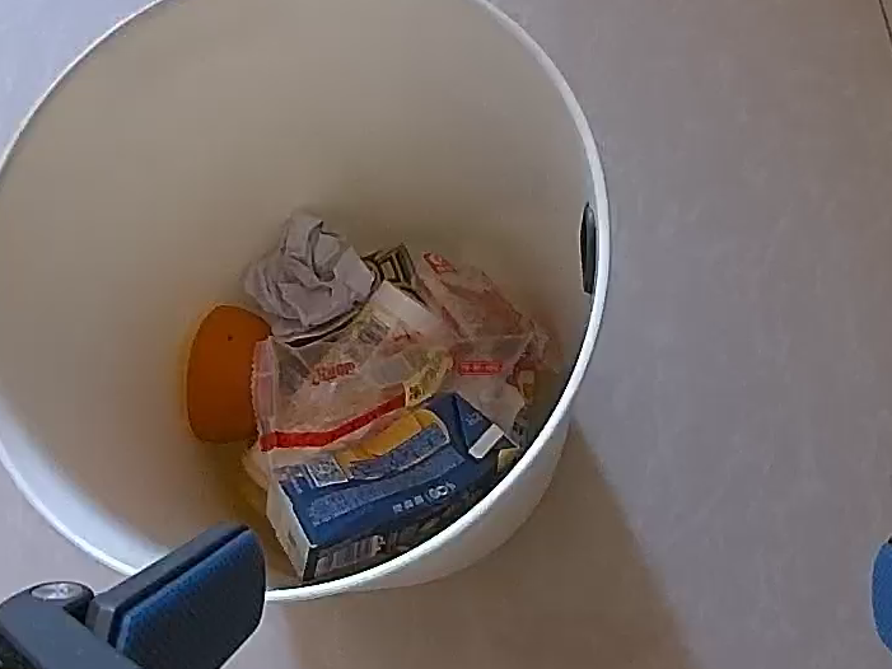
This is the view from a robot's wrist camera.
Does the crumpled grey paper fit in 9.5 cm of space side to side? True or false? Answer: True
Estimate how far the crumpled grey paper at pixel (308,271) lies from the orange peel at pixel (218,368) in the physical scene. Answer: 6.5 cm
